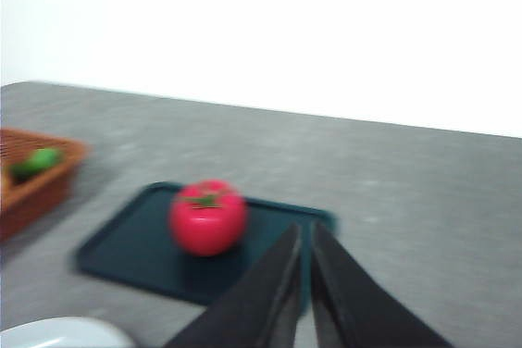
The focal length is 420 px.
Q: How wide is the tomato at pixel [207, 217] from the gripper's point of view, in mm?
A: 83 mm
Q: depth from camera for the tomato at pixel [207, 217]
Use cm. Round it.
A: 43 cm
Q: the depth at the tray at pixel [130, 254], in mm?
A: 461 mm
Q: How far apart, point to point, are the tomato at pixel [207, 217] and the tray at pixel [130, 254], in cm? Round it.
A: 11 cm
